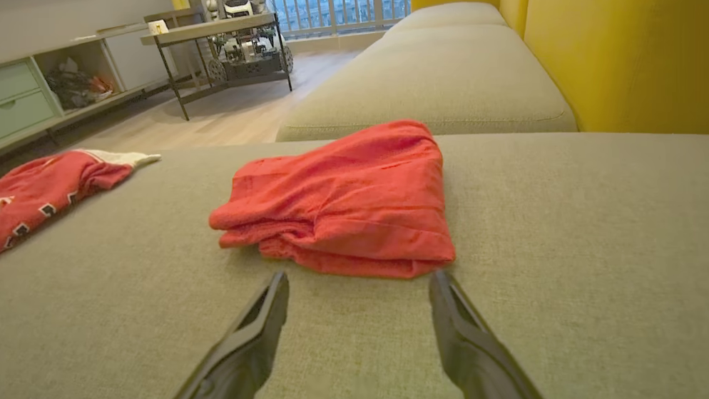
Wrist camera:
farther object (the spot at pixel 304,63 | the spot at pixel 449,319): The spot at pixel 304,63.
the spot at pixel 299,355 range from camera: 19 centimetres.
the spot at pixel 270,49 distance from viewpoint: 313 centimetres.
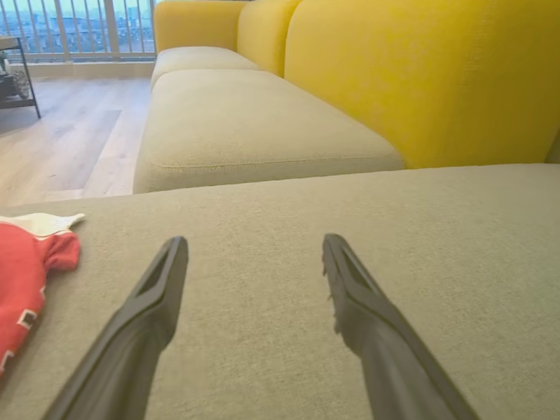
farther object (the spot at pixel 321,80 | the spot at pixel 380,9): The spot at pixel 321,80.
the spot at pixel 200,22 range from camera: 258 centimetres.
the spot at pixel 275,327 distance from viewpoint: 25 centimetres.
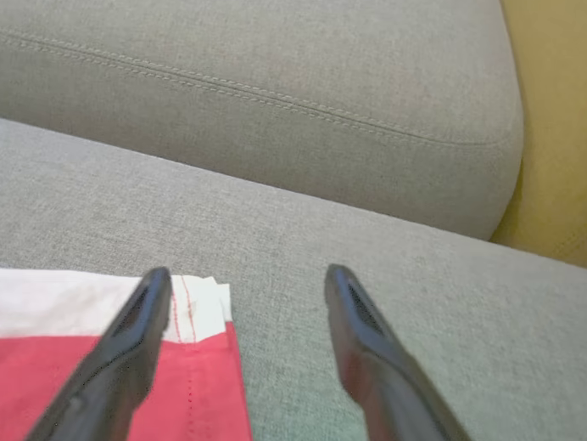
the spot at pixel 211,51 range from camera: 31 centimetres.
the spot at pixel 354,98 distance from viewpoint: 31 centimetres.
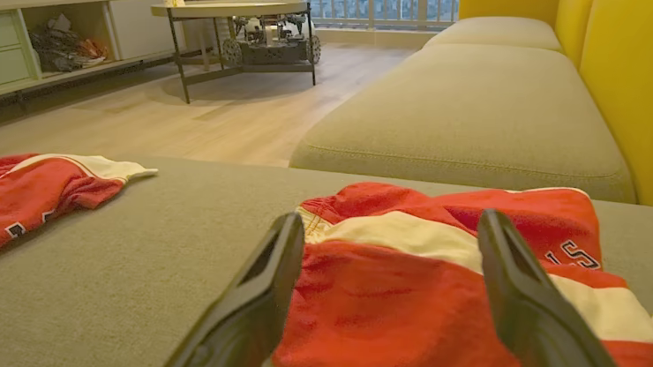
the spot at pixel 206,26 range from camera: 337 centimetres.
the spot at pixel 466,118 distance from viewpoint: 74 centimetres.
